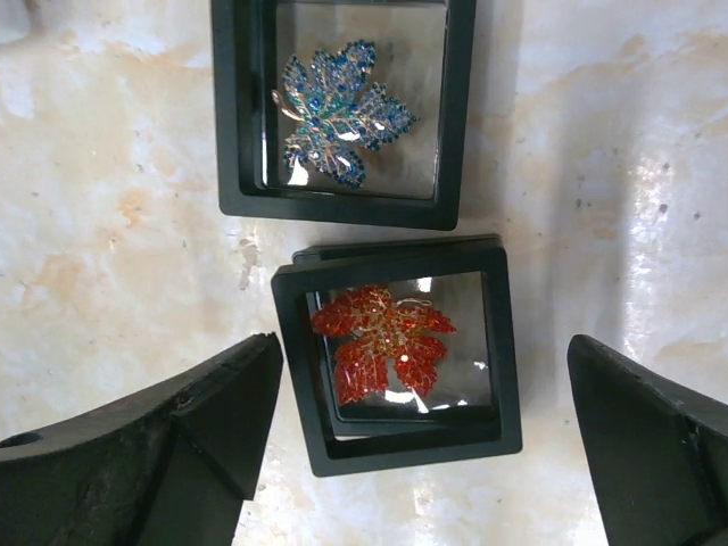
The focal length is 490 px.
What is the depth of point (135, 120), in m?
0.170
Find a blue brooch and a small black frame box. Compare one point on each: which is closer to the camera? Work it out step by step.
Blue brooch: at (340, 112), depth ≈ 14.3 cm
Small black frame box: at (406, 438), depth ≈ 16.5 cm
Depths: 14.3 < 16.5
Closer to the camera: blue brooch
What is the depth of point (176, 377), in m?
0.105
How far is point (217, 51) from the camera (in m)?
0.130
